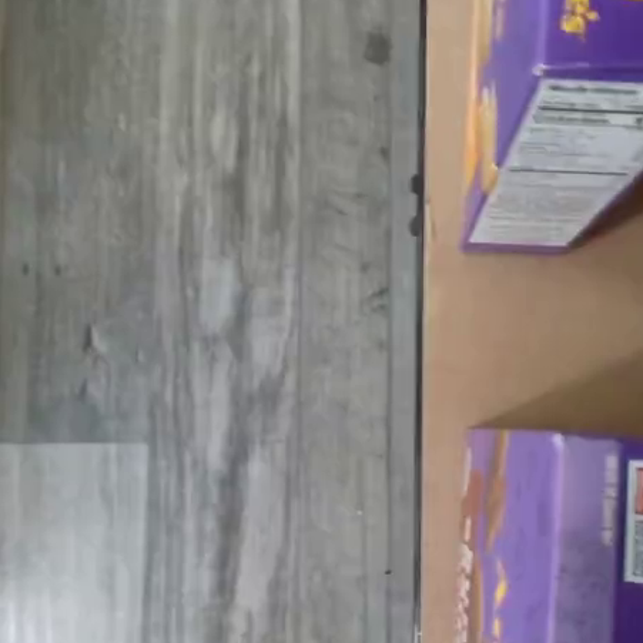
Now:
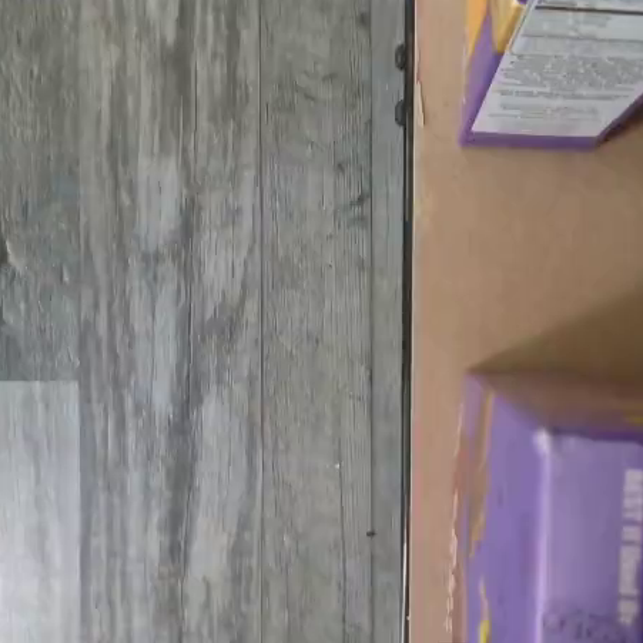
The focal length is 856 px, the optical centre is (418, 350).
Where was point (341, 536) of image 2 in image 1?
[363, 575]
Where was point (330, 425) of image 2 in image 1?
[354, 479]
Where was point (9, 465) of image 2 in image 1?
[87, 513]
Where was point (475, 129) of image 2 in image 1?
[472, 240]
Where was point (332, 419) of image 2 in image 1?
[356, 474]
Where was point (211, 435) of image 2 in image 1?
[255, 488]
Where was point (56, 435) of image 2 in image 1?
[127, 488]
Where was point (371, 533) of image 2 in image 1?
[388, 572]
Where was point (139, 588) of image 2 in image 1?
[191, 619]
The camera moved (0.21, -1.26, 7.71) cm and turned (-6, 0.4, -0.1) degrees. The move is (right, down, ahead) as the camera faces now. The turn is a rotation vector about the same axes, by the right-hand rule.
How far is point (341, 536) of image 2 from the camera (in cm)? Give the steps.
Same point in image 1: (363, 575)
Lens distortion: small
Corrected for the turn = (363, 575) rotated by (6, -0.4, 0.1) degrees = (358, 481)
Shift in y = 481 - 536 = -55 px
Pixels from centre = 481 - 350 = 131 px
Depth = (focal length * move down - pixels from centre * move ahead) / shift = (856 * (-1.26) - 131 * 7.71) / (-55) = (-1078.56 - 1010.01) / (-55) = -2088.57 / (-55) = 38.0 cm
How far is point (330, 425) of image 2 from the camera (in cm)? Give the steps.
Same point in image 1: (354, 479)
Lens distortion: small
Corrected for the turn = (354, 479) rotated by (6, -0.4, 0.1) degrees = (349, 388)
Shift in y = 388 - 425 = -37 px
Pixels from centre = 388 - 350 = 38 px
Depth = (focal length * move down - pixels from centre * move ahead) / shift = (856 * (-1.26) - 38 * 7.71) / (-37) = (-1078.56 - 292.98) / (-37) = -1371.54 / (-37) = 37.1 cm
